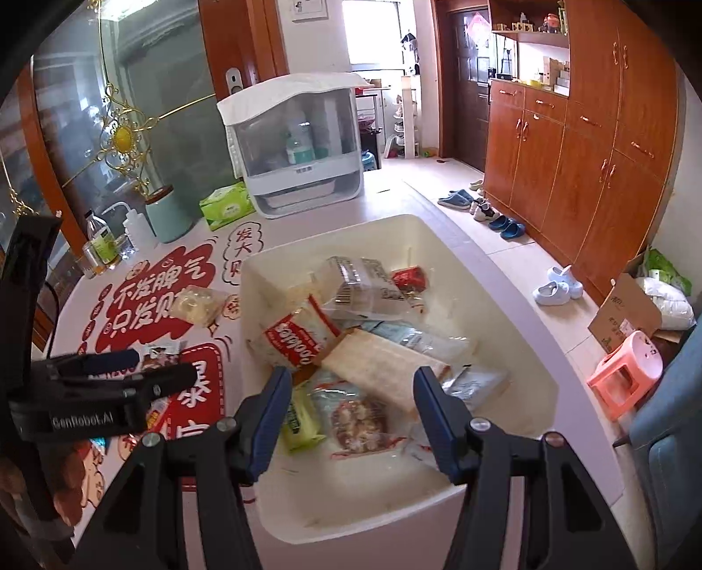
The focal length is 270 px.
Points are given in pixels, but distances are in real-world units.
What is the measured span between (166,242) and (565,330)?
5.288 ft

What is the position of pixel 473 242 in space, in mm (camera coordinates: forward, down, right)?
(418, -73, 206)

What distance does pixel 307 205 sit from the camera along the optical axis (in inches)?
21.75

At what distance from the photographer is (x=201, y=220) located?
630 mm

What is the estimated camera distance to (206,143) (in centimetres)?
55.3

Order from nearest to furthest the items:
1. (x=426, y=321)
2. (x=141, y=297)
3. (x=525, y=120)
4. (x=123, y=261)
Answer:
(x=426, y=321) → (x=141, y=297) → (x=123, y=261) → (x=525, y=120)

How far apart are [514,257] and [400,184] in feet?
3.852

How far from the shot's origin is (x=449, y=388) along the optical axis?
204 mm

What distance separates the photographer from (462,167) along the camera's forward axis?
249.8cm

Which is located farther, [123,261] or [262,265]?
[123,261]

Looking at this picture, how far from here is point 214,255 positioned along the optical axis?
1.594ft

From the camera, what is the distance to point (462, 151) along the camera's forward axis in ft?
8.427

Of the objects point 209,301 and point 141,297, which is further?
point 141,297

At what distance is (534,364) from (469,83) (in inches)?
116.20

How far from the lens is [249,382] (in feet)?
0.657

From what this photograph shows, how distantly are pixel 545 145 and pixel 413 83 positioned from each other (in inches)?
72.34

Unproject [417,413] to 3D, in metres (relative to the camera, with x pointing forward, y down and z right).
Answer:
(0.181, 0.096, 0.050)

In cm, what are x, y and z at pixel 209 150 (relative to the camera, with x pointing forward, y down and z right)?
(56.9, -35.4, -36.3)

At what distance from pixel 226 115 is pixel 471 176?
249.7 centimetres

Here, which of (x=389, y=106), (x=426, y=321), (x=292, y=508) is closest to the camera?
(x=292, y=508)

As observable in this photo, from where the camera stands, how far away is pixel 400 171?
8.106ft

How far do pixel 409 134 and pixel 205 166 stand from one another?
2.635m

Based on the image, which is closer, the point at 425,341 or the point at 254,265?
the point at 425,341
